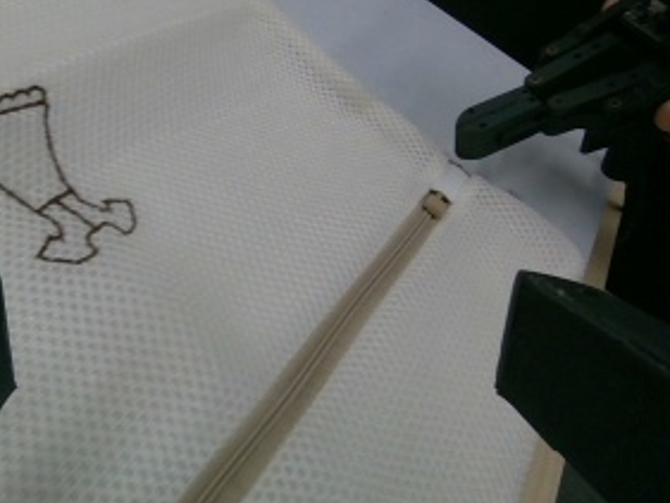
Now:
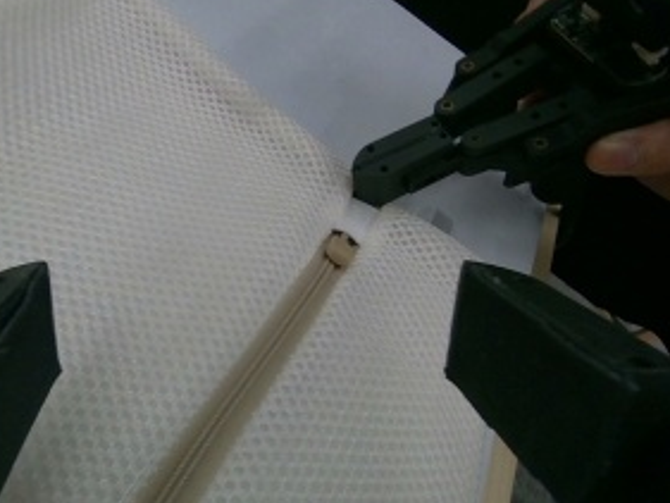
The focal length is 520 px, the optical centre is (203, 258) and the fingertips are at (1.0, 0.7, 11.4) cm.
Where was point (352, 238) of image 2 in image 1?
[446, 197]
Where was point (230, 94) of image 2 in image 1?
[346, 91]
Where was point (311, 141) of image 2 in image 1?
[410, 125]
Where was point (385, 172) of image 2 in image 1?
[483, 128]
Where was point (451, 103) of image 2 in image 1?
[539, 77]
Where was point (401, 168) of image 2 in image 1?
[497, 124]
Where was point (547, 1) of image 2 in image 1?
out of view
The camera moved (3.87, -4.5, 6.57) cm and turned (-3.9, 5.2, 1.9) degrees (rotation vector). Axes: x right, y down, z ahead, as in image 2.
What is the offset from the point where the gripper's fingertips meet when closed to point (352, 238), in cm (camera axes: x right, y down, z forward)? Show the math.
Same point in image 1: (446, 197)
Lens distortion: small
With the camera's turn undone = (446, 197) rotated by (3.9, -5.2, -1.9) degrees = (390, 157)
Disparity in y = 157 - 238 = -81 px
Pixels from centre = 157 - 258 = -101 px
Depth = (focal length * move down - pixels from centre * move ahead) / disparity = (520 * (-4.5) - (-101) * 6.57) / (-81) = (-2340 - (-663.57)) / (-81) = -1676.43 / (-81) = 20.7 cm
Right of the camera = (x - centre x) * depth / focal length = (352 - 203) * 20.7 / 520 = 5.9 cm
Down from the camera = (y - centre y) * depth / focal length = (238 - 258) * 20.7 / 520 = -0.8 cm
From the fingertips = (right, down, depth) - fingertips = (5.9, -0.8, 20.7) - (1.0, 0.7, 11.4) = (4.9, -1.5, 9.3) cm
If I closed now, would that point be between the fingertips? no
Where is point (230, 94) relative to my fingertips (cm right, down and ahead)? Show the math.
Same point in image 1: (346, 91)
Lens distortion: small
With the camera's turn undone = (346, 91) rotated by (3.9, -5.2, -1.9) degrees = (293, 51)
Disparity in x = 293 - 230 = 63 px
Pixels from centre = 293 - 203 = 90 px
Depth = (focal length * move right - pixels from centre * move ahead) / disparity = (520 * 3.87 - 90 * 6.57) / 63 = (2012.4 - 591.3) / 63 = 1421.1 / 63 = 22.6 cm
Right of the camera = (x - centre x) * depth / focal length = (230 - 203) * 22.6 / 520 = 1.2 cm
Down from the camera = (y - centre y) * depth / focal length = (94 - 258) * 22.6 / 520 = -7.1 cm
From the fingertips = (right, down, depth) - fingertips = (1.2, -7.1, 22.6) - (1.0, 0.7, 11.4) = (0.2, -7.8, 11.2) cm
If I closed now, would that point be between the fingertips? no
